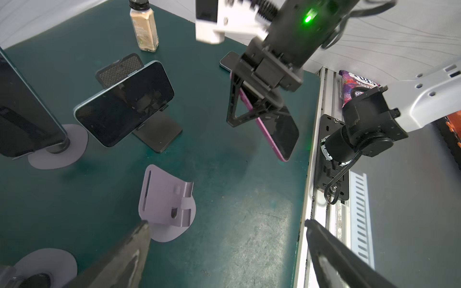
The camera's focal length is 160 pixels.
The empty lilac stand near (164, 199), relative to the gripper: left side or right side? It's left for the empty lilac stand near (164, 199).
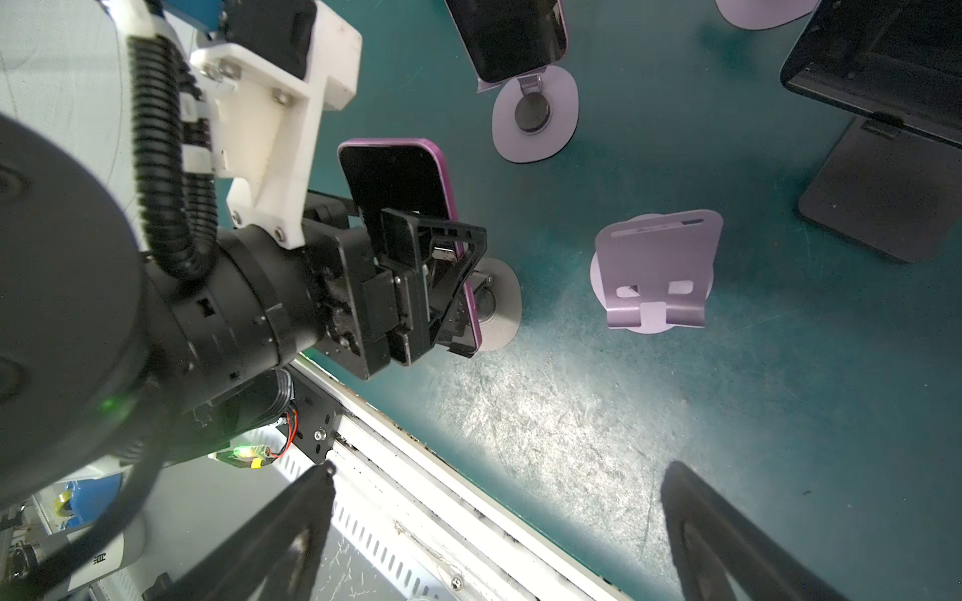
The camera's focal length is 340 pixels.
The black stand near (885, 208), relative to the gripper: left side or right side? It's right for the black stand near (885, 208).
